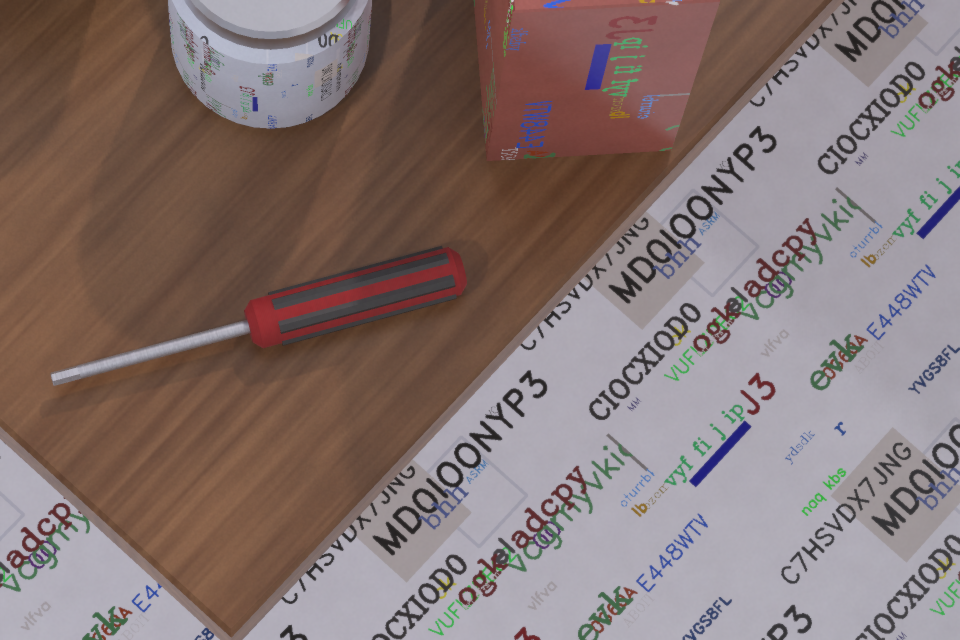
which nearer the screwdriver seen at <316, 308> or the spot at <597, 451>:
The screwdriver seen at <316, 308>
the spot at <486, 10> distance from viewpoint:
1.37 meters
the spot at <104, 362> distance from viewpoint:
1.38 meters
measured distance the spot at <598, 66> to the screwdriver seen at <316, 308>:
0.14 meters
